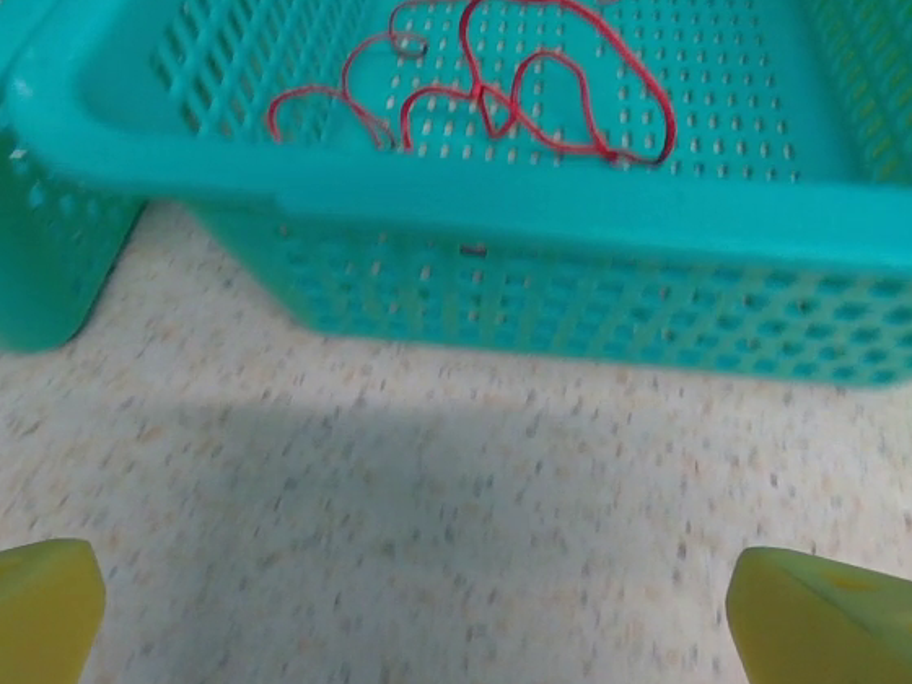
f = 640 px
Question: gripper pushed 11 millimetres where it points... still short of the bright green plastic basket at (764,256)? Yes or no?
Answer: yes

Question: What two moves in the plane at right angles to the fingers would put the TCP in line with the bright green plastic basket at (764,256)? (Unit: millimeters) Number only. Use signs: + is right and up.
Answer: (54, 41)

